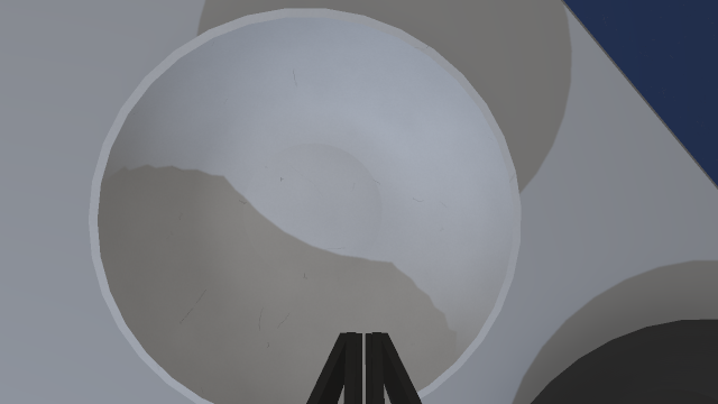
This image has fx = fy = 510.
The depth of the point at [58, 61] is 21.7 centimeters.
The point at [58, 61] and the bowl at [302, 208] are 12.1 centimeters apart.
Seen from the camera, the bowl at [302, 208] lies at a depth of 22.9 centimeters.
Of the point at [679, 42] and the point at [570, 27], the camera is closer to the point at [570, 27].
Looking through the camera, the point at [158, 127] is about 19.3 centimeters away.
